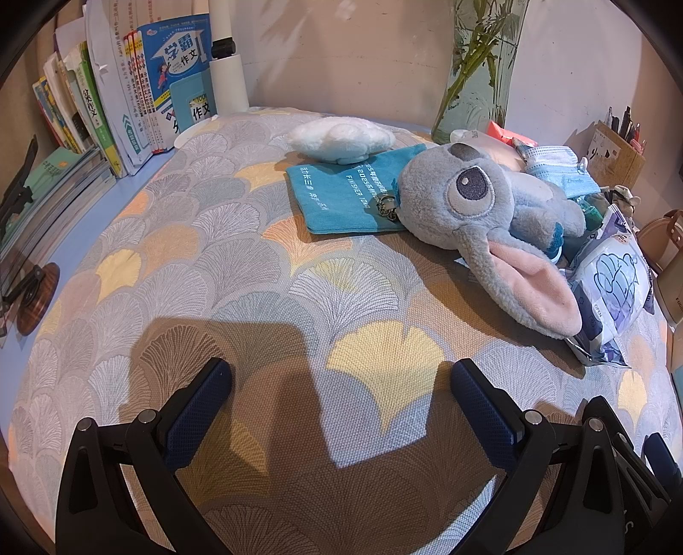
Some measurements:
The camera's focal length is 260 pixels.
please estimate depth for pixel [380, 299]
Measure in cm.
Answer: approximately 13.3 centimetres
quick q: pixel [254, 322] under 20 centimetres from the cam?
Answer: yes
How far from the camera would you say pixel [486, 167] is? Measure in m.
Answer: approximately 0.112 metres
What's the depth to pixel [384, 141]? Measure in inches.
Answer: approximately 7.7 inches
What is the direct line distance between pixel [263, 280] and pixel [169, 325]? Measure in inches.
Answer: approximately 2.4 inches
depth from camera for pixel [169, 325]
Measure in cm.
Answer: approximately 12.3 centimetres
